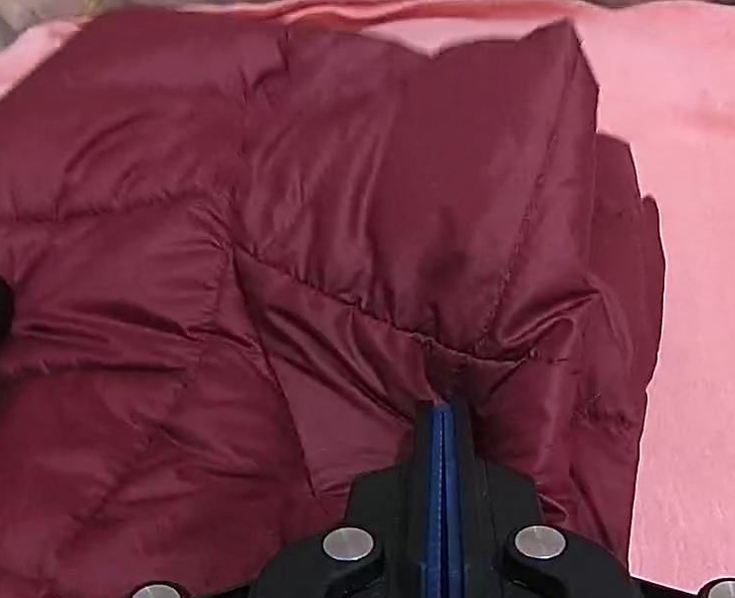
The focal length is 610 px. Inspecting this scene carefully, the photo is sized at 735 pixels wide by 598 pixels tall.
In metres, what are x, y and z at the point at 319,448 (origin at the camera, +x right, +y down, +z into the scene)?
(-0.010, 0.032, 0.128)

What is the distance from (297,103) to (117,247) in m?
0.07

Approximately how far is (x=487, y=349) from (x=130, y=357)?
87 mm

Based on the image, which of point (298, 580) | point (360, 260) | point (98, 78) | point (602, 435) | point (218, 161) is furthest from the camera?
point (98, 78)

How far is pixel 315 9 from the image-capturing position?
445 mm

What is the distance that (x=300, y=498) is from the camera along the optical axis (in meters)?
0.12

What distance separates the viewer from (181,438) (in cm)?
13.5

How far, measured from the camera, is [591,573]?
6.8 centimetres

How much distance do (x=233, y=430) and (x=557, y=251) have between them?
7.9 centimetres

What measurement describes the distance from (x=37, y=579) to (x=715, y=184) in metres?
0.30

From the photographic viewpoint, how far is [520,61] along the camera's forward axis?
150mm

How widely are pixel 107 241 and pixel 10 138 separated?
6.7 centimetres

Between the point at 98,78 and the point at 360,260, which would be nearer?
the point at 360,260

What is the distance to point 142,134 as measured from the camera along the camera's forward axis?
0.577 feet

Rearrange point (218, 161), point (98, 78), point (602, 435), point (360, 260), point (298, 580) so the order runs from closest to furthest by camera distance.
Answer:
point (298, 580), point (602, 435), point (360, 260), point (218, 161), point (98, 78)

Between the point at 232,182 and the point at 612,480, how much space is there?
0.388 feet

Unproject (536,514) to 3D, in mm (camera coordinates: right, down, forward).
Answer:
(24, 32, 85)

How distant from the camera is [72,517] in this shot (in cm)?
12.7

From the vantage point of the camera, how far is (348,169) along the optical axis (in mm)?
151

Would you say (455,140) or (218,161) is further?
(218,161)

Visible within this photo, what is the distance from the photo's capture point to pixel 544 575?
2.75 inches

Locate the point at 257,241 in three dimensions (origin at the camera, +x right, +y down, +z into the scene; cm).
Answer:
(-2.7, -1.4, 14.8)
